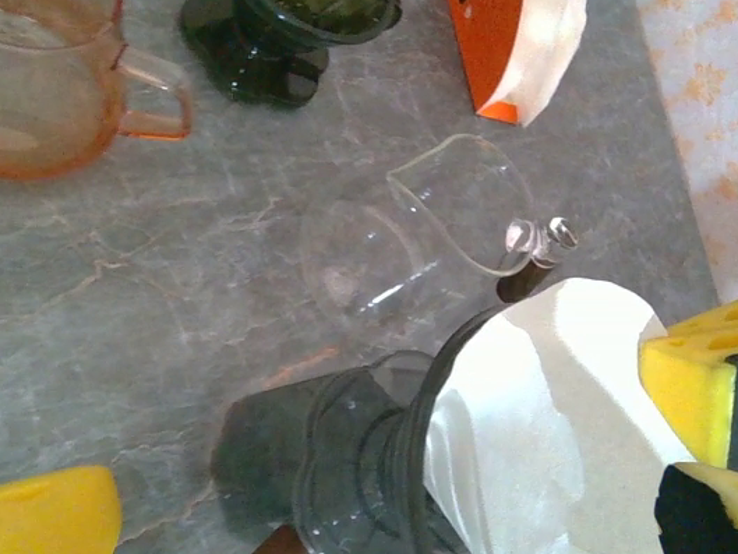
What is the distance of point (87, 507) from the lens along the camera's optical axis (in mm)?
87

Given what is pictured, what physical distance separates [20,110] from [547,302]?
25.6cm

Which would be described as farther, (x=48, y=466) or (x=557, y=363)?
(x=48, y=466)

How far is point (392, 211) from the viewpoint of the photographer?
0.387 meters

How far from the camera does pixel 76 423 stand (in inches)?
9.67

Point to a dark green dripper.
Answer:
(295, 17)

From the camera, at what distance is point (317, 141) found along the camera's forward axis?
14.46 inches

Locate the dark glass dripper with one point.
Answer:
[359,490]

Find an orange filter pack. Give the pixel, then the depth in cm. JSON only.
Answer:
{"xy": [497, 25], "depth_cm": 43.4}

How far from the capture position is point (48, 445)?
23.8 cm

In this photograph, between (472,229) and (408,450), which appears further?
(472,229)

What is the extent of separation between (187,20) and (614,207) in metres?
0.435

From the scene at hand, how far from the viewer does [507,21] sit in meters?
0.422

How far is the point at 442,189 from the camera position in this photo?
279 millimetres

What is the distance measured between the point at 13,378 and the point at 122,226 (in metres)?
0.087

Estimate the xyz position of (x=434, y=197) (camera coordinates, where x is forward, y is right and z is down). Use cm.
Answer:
(27.7, 3.3, -4.0)

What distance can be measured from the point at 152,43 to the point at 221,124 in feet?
0.191

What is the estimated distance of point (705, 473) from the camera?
3.22 inches

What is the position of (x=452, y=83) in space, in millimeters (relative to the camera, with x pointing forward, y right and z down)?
(465, 71, -164)

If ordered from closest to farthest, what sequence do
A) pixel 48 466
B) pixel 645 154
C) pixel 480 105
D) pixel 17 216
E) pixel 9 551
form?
pixel 9 551
pixel 48 466
pixel 17 216
pixel 480 105
pixel 645 154

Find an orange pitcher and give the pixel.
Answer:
(23,67)
